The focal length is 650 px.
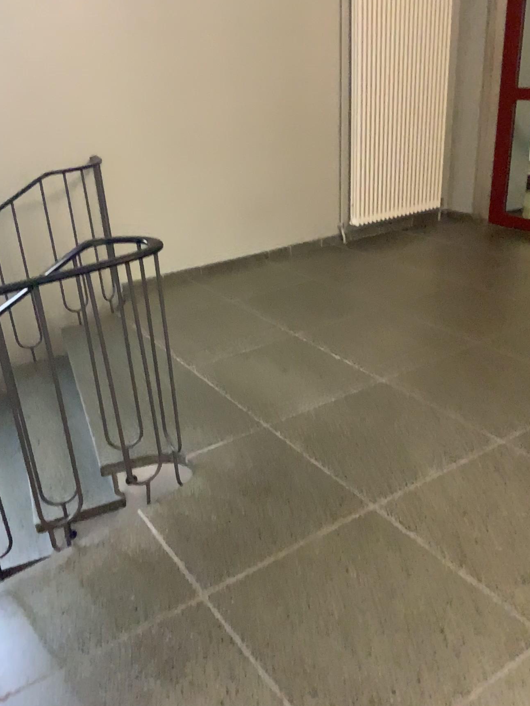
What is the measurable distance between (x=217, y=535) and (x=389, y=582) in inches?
23.2

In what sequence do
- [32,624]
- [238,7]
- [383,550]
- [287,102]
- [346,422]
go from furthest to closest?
[287,102]
[238,7]
[346,422]
[383,550]
[32,624]

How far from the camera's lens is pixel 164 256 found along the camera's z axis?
4644 millimetres

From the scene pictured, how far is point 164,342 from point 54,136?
217 cm

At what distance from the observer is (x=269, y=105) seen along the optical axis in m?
4.69

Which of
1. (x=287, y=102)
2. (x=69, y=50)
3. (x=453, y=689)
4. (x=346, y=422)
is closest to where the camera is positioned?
(x=453, y=689)

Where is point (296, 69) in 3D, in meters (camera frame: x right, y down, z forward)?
(0.23, -2.06, 4.71)

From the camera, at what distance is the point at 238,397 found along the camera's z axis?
3.05 metres

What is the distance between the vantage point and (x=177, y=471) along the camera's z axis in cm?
260

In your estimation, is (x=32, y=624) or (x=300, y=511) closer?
(x=32, y=624)

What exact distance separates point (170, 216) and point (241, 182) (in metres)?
0.62

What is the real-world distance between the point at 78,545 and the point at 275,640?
843 mm

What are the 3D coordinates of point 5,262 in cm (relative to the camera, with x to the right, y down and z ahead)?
(-154, -54, 387)

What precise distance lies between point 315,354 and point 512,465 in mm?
1240

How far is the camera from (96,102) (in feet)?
13.2

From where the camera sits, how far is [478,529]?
2.14 metres

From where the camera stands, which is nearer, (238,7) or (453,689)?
(453,689)

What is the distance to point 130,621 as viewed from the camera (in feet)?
6.17

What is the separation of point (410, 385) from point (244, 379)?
80cm

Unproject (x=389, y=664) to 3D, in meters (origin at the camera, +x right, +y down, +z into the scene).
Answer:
(0.32, 0.81, 1.70)

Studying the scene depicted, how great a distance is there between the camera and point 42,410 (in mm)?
3382

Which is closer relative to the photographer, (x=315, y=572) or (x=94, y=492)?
(x=315, y=572)

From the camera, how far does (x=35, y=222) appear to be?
3989 mm
